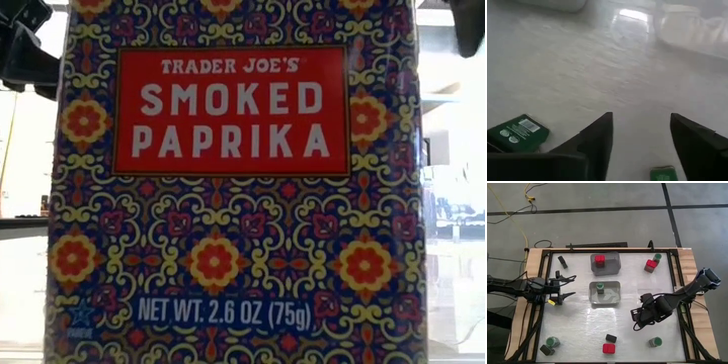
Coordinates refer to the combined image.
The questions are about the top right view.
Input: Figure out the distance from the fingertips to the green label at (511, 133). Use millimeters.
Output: 228
